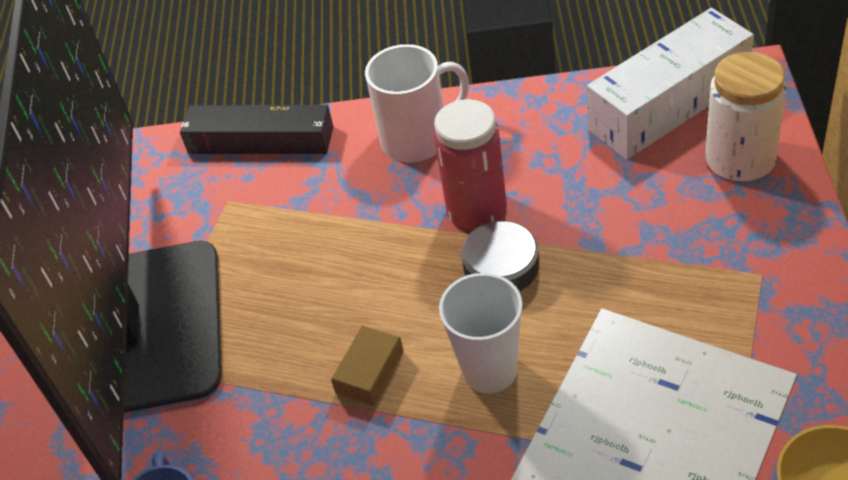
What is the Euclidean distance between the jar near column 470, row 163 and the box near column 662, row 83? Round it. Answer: about 0.3 metres
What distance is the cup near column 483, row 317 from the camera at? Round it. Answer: about 1.2 metres
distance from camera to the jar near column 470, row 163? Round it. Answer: about 1.3 metres
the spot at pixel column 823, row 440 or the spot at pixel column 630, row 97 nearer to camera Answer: the spot at pixel column 823, row 440
